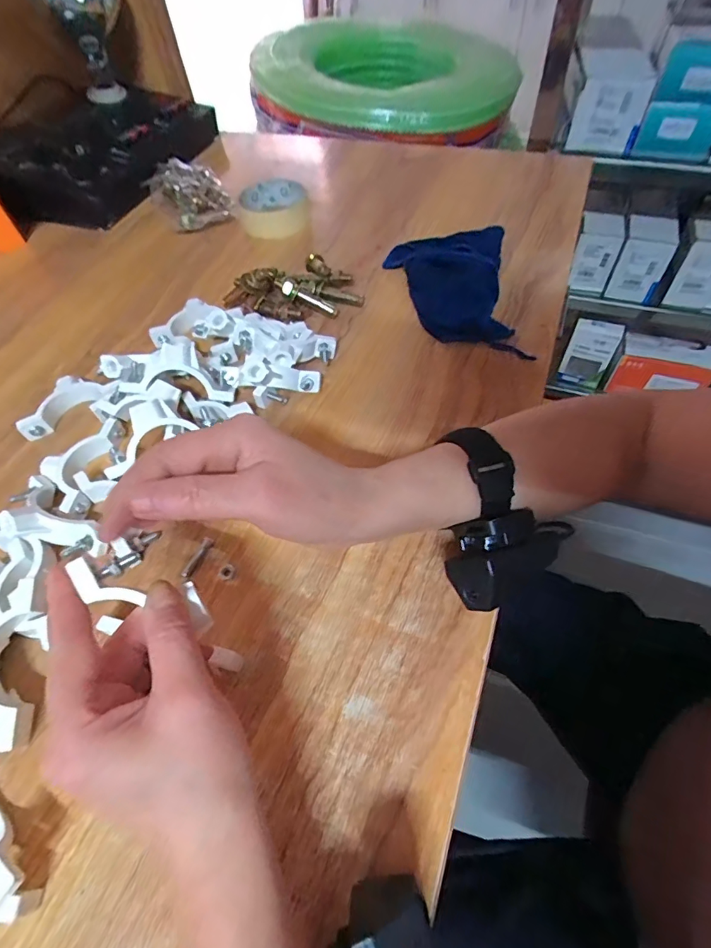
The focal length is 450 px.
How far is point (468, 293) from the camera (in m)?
0.42
